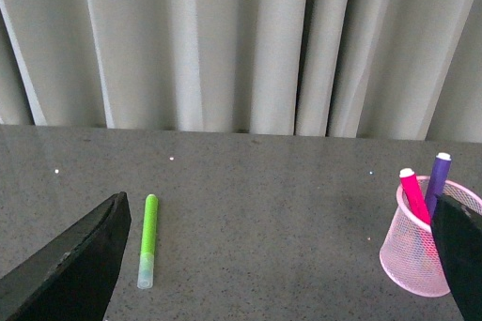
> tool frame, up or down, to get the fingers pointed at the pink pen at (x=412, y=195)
You'd move down.
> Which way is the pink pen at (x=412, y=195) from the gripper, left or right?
The answer is right.
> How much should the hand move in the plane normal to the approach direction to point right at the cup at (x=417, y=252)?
Go 16.6 cm right and 22.3 cm down.
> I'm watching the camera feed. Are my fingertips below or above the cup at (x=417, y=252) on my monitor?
In the photo, the fingertips are above the cup at (x=417, y=252).
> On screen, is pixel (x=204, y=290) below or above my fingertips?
In the image, pixel (x=204, y=290) is below the fingertips.
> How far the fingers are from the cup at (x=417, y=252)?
I'd put it at 33.4 cm.
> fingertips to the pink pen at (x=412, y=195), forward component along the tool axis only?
About 20.6 cm, forward only.
